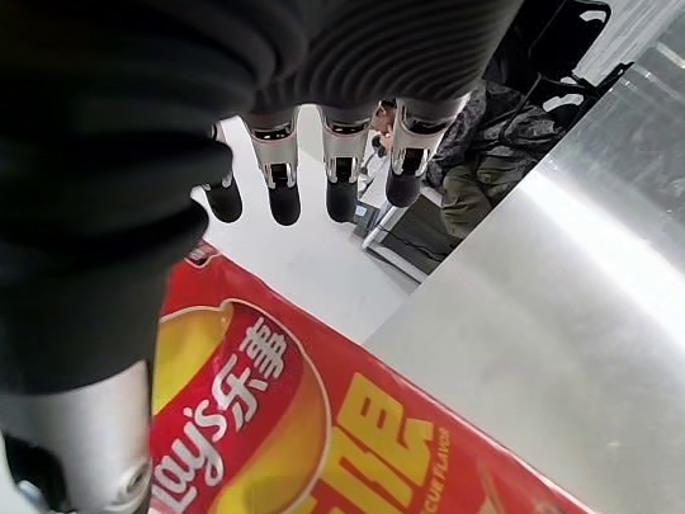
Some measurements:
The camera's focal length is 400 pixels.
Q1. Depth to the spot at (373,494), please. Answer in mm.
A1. 122

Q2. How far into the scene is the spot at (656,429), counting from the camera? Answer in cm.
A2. 22.1

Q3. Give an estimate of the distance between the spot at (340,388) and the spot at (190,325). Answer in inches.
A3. 2.1

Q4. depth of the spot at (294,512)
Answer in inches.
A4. 4.5

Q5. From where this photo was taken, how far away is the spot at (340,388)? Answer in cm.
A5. 13.2

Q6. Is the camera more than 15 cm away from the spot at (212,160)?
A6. no

